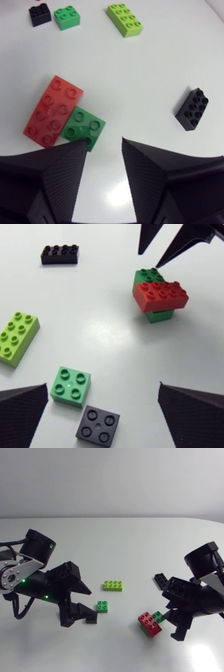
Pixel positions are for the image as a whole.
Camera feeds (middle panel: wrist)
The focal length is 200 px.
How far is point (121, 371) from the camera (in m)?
0.212
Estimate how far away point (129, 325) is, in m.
0.247
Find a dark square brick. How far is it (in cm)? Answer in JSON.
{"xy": [98, 426], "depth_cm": 16.1}
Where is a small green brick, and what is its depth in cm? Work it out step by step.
Position in the image: (70, 385)
Endpoints: (53, 382), (87, 392)
Apparent span = √((87 - 53)² + (392 - 382)²) = 35 px
True span ≈ 3.3 cm
Distance from the camera = focal length · true span / apparent span = 200 · 3.3 / 35 = 18.9 cm
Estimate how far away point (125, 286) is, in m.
0.290
